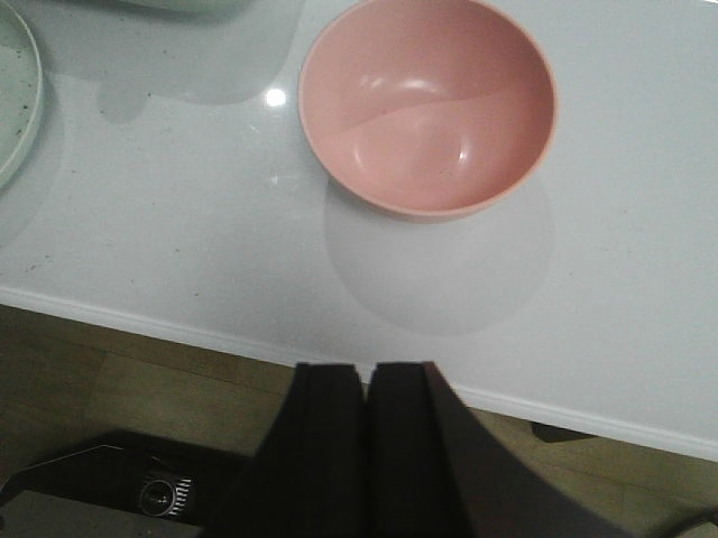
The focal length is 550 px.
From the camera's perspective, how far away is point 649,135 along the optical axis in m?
0.354

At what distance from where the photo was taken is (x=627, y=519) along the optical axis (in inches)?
39.83

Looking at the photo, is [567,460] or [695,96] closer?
[695,96]

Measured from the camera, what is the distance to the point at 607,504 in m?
1.019

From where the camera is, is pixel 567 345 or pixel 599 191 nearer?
pixel 567 345

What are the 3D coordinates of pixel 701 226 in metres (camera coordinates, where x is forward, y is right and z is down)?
(0.335, 0.208, -0.018)

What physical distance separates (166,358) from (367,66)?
0.902m

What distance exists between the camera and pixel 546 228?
334 mm

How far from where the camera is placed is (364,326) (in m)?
0.313

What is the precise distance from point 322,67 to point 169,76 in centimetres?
11.8

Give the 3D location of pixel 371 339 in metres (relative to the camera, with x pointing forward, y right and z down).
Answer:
(0.311, 0.009, 0.047)

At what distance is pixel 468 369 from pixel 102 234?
0.733ft

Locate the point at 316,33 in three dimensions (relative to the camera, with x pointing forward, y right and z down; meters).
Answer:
(0.377, -0.026, -0.152)

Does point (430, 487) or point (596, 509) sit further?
point (596, 509)

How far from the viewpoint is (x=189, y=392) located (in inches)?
42.22

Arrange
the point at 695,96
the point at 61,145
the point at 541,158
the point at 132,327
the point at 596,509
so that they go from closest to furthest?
the point at 541,158 → the point at 132,327 → the point at 61,145 → the point at 695,96 → the point at 596,509

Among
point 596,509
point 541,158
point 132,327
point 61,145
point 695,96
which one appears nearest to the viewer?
point 541,158

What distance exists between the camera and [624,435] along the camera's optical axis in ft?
0.976

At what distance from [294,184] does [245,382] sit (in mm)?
815

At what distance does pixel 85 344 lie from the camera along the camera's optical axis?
3.601 ft

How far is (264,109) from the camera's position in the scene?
0.356 metres

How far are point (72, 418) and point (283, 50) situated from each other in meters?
0.947

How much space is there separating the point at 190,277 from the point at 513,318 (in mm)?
186
